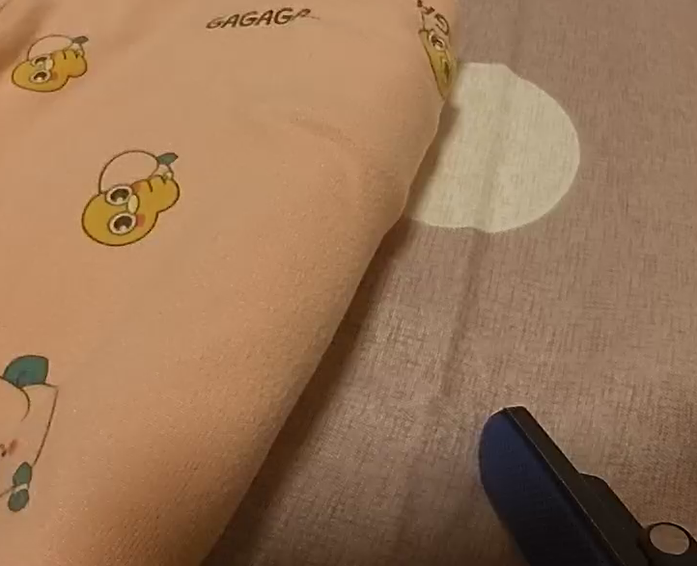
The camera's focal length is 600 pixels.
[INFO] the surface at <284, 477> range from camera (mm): 102
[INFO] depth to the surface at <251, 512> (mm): 98
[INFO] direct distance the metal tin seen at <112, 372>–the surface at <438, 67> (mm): not in the image
